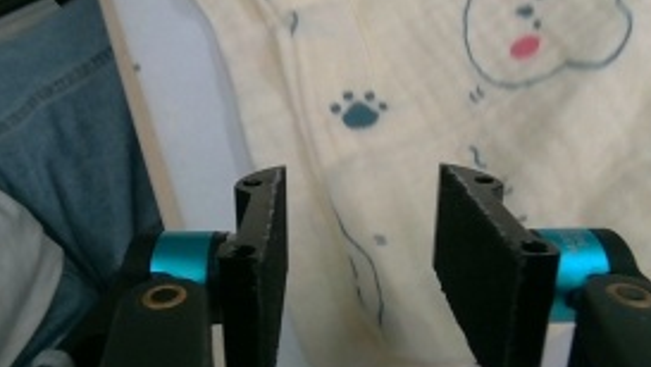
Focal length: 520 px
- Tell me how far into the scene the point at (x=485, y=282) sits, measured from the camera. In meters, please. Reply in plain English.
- The point at (x=485, y=282) is at a depth of 0.078 m.
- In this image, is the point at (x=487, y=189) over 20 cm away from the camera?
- nope
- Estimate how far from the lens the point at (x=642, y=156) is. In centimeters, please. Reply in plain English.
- The distance between the lens and the point at (x=642, y=156) is 13.6 cm.
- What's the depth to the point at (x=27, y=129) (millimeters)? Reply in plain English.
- Relative to the camera, the point at (x=27, y=129) sits at a depth of 315 mm.
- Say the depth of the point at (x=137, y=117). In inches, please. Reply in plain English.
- The estimated depth of the point at (x=137, y=117) from the camera is 7.3 in.
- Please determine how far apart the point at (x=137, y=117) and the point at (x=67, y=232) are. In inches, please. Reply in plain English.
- The straight-line distance between the point at (x=137, y=117) and the point at (x=67, y=232) is 6.7 in.
